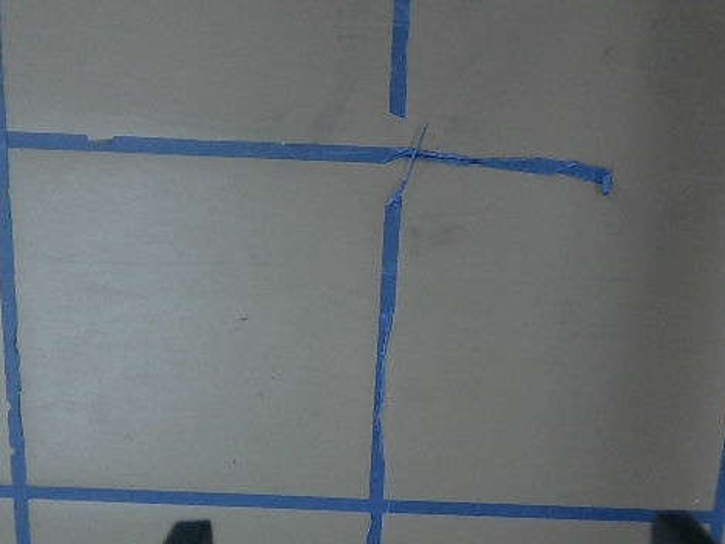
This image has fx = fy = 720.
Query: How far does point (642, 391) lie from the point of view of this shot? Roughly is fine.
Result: The depth is 19 in.
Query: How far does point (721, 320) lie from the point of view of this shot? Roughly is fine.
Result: The depth is 18 in.
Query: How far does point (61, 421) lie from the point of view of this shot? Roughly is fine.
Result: The depth is 19 in.
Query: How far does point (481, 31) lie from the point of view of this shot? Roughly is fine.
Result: The depth is 17 in.
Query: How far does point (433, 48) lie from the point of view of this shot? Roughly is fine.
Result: The depth is 17 in.
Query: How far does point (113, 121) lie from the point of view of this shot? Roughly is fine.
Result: The depth is 17 in.
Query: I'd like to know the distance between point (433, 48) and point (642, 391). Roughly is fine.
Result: approx 10 in
